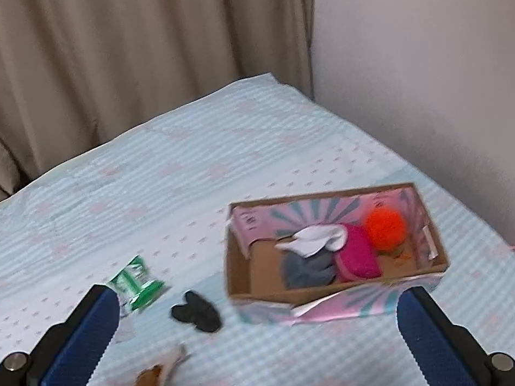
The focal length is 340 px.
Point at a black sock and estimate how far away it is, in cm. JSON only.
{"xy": [196, 310], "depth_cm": 51.0}
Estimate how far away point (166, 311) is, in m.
0.535
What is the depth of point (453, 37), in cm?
54.7
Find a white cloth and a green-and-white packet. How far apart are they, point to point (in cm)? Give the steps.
White cloth: pixel (317, 237), depth ≈ 50.4 cm
Green-and-white packet: pixel (135, 285), depth ≈ 54.9 cm
Offset across the image ≈ 31.8 cm
Depth offset = 54.9 - 50.4 = 4.5 cm
Distance = sqrt(offset across the image^2 + depth offset^2) = sqrt(31.8^2 + 4.5^2) = 32.1 cm
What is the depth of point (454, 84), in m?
0.606
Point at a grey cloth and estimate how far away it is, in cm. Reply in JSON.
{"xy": [306, 272], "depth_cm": 46.9}
